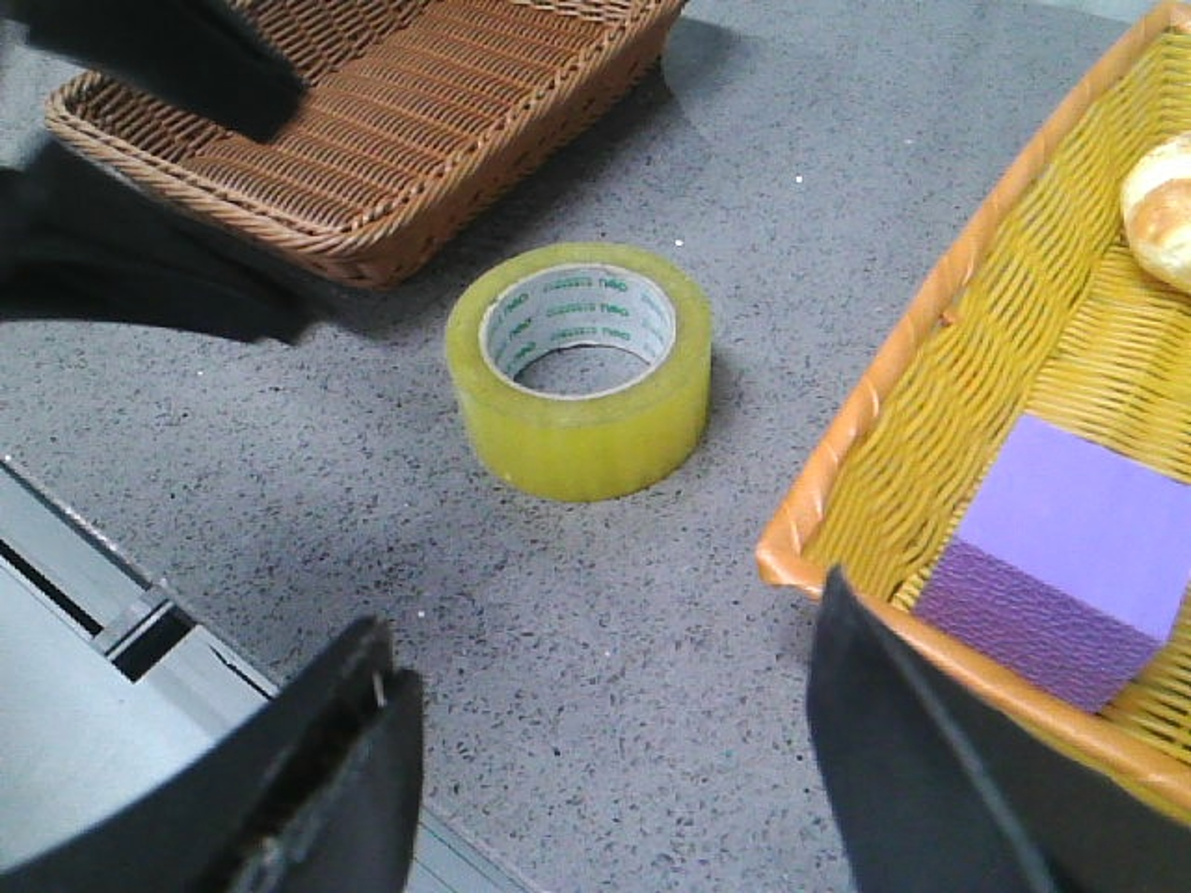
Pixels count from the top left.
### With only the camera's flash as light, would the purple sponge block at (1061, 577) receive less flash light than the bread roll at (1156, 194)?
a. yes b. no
b. no

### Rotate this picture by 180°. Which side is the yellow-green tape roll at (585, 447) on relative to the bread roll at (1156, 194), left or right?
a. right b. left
a. right

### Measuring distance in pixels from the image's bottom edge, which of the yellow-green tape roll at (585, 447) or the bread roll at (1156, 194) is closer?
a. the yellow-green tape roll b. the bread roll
a. the yellow-green tape roll

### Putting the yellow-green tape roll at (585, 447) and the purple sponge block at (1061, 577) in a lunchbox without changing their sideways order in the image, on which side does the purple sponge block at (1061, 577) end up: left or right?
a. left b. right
b. right

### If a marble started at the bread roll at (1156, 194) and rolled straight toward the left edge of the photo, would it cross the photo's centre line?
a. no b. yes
b. yes

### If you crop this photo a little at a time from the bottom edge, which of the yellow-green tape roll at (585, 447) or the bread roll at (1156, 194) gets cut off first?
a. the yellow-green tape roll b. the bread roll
a. the yellow-green tape roll

